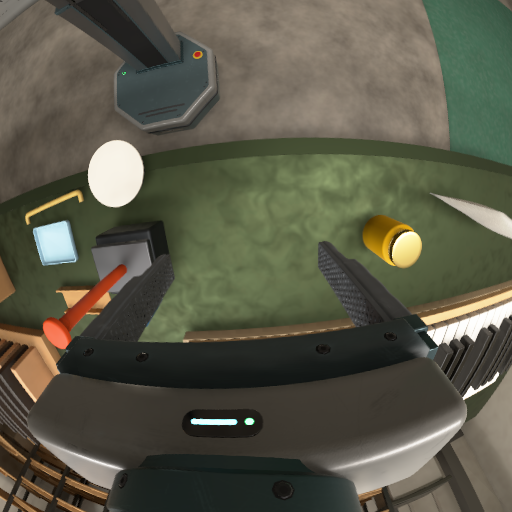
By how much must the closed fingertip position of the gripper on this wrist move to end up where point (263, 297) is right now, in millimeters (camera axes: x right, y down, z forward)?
(31, 112, 465)

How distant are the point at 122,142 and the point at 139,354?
590 millimetres

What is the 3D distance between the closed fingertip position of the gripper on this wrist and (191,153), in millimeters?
420

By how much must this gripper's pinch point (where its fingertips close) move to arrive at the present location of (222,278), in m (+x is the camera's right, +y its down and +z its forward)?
(-0.080, 0.057, 0.441)

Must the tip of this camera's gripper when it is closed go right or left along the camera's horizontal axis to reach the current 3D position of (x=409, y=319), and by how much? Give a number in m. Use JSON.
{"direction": "right", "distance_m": 0.077}

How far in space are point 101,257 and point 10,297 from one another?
0.774 m

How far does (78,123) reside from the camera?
1.160m

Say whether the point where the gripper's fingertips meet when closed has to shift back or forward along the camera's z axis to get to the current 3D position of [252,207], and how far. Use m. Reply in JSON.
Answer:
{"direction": "forward", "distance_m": 0.376}

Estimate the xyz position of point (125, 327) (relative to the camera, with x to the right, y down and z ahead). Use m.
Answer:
(-0.072, 0.039, 0.116)

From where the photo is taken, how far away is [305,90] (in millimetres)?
1172

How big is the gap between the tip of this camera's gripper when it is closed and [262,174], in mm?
402

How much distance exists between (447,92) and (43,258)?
2528 mm

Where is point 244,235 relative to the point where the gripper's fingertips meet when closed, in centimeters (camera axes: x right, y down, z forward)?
(-1.9, -5.6, 40.1)

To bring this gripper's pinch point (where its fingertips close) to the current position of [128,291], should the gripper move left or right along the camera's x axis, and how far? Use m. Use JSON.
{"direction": "left", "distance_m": 0.071}

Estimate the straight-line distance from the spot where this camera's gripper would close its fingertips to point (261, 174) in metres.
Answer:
0.402

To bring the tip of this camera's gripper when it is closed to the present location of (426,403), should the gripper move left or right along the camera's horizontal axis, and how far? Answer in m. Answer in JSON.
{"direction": "right", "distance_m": 0.052}

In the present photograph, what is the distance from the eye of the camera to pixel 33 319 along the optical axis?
2.314 ft

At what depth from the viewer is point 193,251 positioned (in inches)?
24.41

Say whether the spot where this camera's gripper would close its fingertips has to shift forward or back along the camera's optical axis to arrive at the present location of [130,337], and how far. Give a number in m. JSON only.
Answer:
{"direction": "back", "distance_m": 0.087}

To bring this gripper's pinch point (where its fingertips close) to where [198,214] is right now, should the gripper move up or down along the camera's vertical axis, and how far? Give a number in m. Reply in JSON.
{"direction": "up", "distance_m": 0.107}
